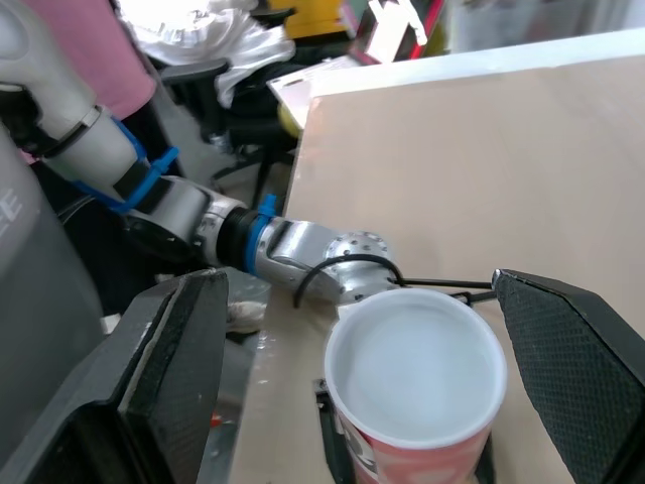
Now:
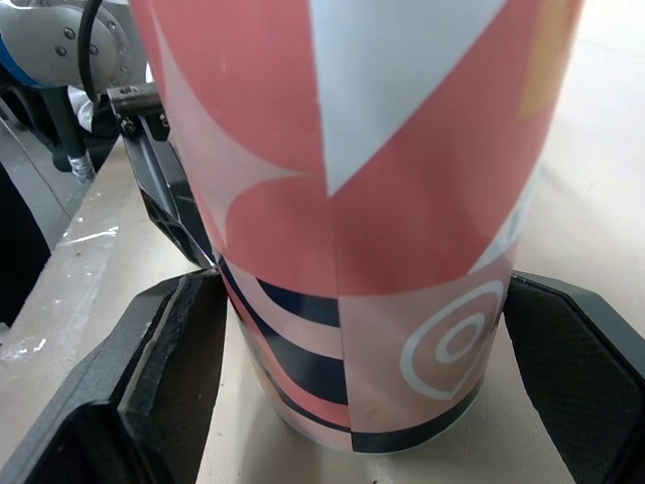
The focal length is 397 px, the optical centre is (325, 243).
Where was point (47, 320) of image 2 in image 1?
[272, 359]
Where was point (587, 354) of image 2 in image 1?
on the gripper
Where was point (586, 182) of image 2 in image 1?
hidden
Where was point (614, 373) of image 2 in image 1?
on the gripper
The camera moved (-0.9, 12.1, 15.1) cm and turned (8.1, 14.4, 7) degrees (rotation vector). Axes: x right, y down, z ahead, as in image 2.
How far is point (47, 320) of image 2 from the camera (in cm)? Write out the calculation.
Same point in image 1: (272, 359)
Lens distortion: small
With the camera's turn undone = (272, 359) rotated by (-8.1, -14.4, -7) degrees = (179, 446)
Disparity in x = 179 - 47 = 132 px
Pixels from centre = 179 - 325 = -146 px
Depth = (focal length × move right - pixels from centre × move ahead) / disparity = (397 × (-0.9) - (-146) × 15.1) / 132 = (-357.3 - (-2204.6)) / 132 = 1847.3 / 132 = 14.0 cm
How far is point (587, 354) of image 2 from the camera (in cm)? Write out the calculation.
Same point in image 1: it moves with the camera, so can't triangulate
Depth ≈ 6.7 cm
